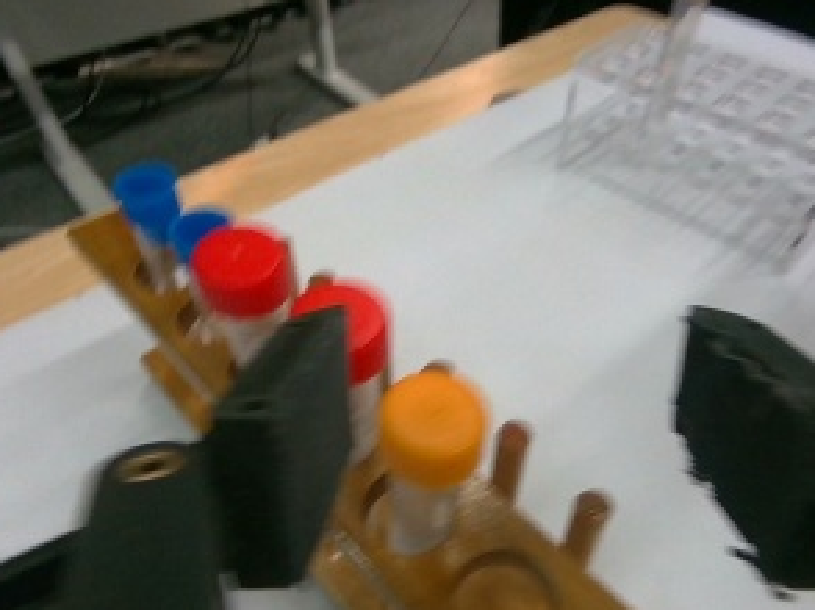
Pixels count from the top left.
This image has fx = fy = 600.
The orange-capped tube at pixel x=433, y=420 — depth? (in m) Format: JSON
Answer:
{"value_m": 0.111}
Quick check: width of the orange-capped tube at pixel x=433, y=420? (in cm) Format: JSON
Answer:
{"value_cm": 1.7}
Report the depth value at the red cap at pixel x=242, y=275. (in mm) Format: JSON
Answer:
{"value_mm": 129}
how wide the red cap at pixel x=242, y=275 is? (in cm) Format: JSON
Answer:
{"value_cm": 2.0}
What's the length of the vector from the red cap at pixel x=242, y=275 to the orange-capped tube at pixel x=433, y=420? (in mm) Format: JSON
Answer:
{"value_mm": 54}
